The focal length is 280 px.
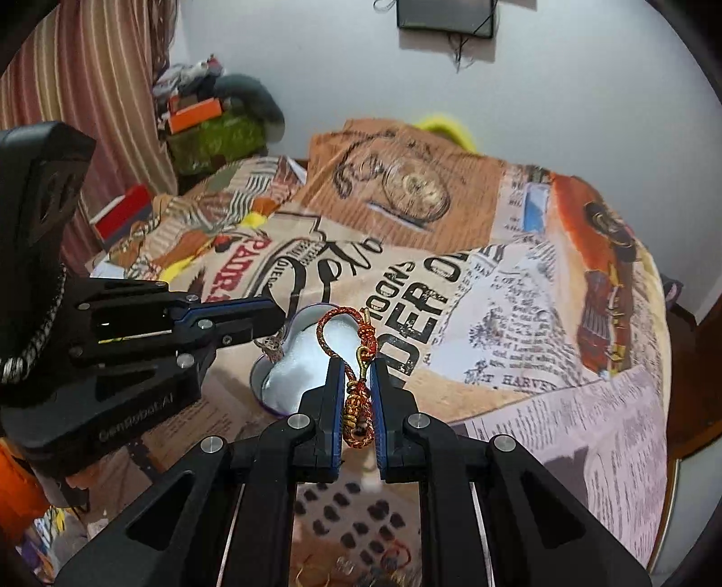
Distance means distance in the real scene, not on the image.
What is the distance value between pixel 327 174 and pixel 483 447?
1.600 feet

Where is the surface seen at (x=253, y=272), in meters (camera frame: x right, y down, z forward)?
(-0.104, -0.027, 0.282)

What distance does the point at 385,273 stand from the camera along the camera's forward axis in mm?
281

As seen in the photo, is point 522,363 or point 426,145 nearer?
point 522,363

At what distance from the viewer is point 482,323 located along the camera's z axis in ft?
0.793

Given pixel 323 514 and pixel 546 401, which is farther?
pixel 546 401

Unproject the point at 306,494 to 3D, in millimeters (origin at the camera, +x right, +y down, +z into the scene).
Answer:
(-28, 120, 139)

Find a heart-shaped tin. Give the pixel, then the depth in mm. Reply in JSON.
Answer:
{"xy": [297, 361], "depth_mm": 216}

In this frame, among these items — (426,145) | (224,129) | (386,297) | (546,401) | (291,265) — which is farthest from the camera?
(224,129)

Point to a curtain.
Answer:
(85, 81)

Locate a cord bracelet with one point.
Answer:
(367, 342)

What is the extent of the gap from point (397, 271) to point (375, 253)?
87mm

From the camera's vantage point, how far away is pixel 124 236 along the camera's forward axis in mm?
695

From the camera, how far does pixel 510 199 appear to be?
502 millimetres

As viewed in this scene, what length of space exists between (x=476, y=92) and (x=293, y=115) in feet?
3.205

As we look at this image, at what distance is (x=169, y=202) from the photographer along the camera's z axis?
75.6 cm

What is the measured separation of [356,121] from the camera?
581 millimetres

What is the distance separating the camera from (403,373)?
223mm

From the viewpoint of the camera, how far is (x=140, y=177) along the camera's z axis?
1191 millimetres

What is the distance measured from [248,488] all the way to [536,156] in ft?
4.569
